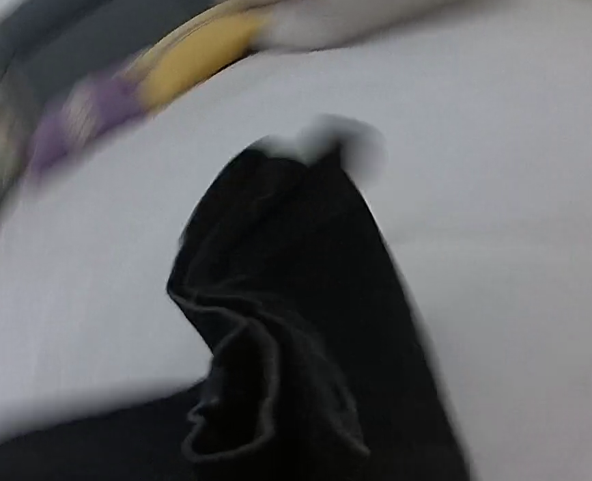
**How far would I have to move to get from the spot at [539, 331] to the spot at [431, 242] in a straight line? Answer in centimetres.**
10.6cm

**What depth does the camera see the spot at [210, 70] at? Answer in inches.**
43.4in

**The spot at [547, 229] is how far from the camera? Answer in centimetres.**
26.0cm

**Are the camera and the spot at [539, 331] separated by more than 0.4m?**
No

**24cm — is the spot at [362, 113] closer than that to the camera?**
No

